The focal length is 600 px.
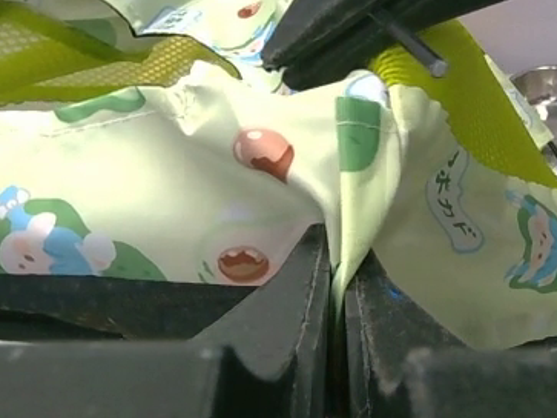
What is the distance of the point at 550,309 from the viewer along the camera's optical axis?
0.735 ft

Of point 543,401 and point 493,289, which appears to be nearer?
point 543,401

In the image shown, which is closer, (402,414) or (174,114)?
(402,414)

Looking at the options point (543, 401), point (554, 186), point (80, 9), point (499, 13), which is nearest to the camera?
point (543, 401)

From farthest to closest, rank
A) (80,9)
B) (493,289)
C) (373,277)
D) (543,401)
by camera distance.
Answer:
(80,9) > (493,289) > (373,277) > (543,401)

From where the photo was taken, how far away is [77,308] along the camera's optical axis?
187 mm

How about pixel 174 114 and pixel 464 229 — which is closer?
pixel 174 114

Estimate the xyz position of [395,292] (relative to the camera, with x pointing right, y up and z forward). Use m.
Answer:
(0.019, -0.014, 0.099)

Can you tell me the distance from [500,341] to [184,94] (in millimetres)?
135

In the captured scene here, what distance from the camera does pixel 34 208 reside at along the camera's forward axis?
0.588 feet

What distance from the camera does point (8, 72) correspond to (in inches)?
11.95

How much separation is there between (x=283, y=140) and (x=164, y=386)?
104 mm

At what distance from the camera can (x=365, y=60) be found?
0.155 m

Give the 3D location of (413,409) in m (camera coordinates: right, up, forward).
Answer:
(0.007, -0.011, 0.032)

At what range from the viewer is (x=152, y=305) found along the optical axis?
179mm

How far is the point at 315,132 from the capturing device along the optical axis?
13.3cm

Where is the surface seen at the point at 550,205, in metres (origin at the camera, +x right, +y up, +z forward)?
(0.108, 0.001, 0.229)

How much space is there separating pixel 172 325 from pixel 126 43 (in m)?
0.178

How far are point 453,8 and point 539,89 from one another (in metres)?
0.628

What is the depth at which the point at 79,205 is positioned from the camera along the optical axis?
0.573 feet

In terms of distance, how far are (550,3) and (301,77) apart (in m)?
0.681

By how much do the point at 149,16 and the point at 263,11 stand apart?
0.057m

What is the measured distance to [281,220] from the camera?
148 mm
